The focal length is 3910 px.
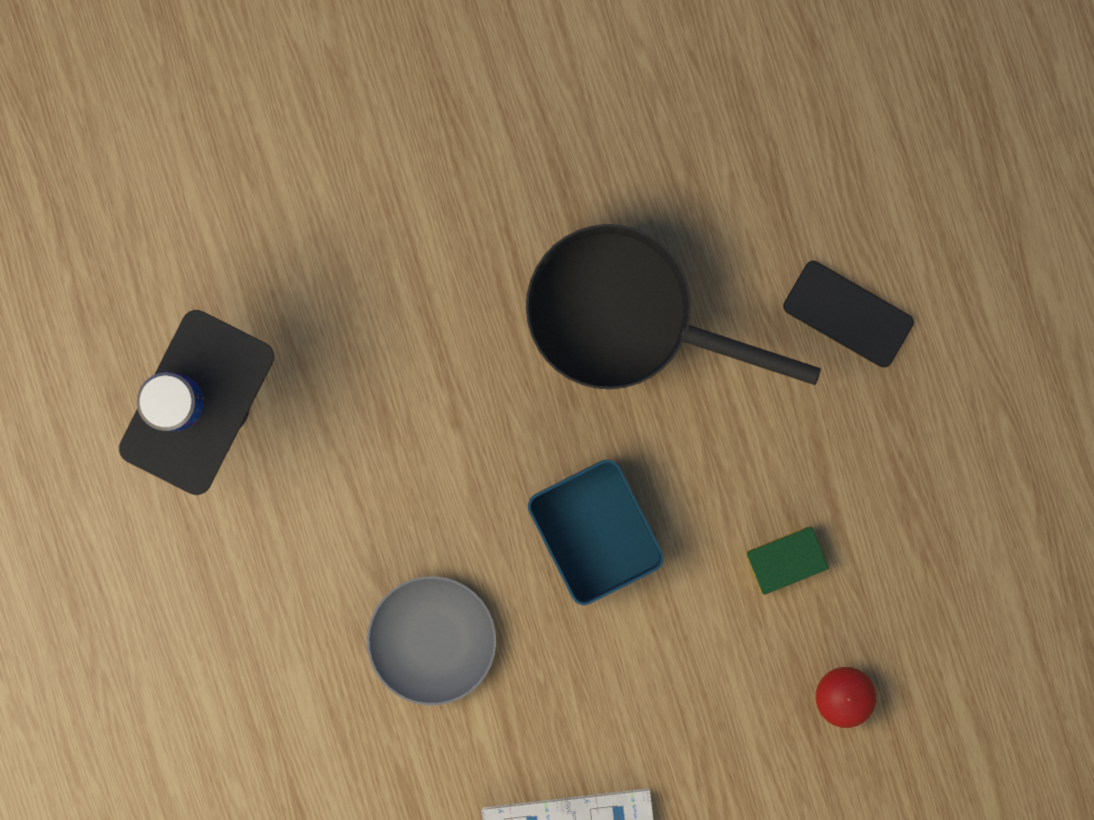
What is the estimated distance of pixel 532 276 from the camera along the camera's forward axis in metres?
4.715

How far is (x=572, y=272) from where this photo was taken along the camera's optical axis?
482.6cm

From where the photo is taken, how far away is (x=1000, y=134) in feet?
15.850

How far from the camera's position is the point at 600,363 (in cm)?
482.5

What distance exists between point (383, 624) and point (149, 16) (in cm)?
80.5

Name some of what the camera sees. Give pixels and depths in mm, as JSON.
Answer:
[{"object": "phone", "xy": [848, 313], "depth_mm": 4821}, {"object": "bowl", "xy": [431, 640], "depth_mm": 4822}]

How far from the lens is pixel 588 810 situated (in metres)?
4.793

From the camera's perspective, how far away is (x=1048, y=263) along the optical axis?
483.0cm

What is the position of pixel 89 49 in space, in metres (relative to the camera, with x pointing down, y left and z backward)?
(-0.446, 0.565, -4.832)

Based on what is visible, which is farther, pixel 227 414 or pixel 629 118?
pixel 629 118

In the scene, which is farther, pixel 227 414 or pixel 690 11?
pixel 690 11

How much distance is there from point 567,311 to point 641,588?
0.354 meters

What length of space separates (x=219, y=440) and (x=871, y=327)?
33.10 inches

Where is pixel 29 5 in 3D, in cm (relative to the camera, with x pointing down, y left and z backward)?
(-50.1, 64.0, -483.3)

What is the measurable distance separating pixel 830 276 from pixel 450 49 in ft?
1.792

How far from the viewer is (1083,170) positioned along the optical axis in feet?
15.849

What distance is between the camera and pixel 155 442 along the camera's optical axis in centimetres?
454.0
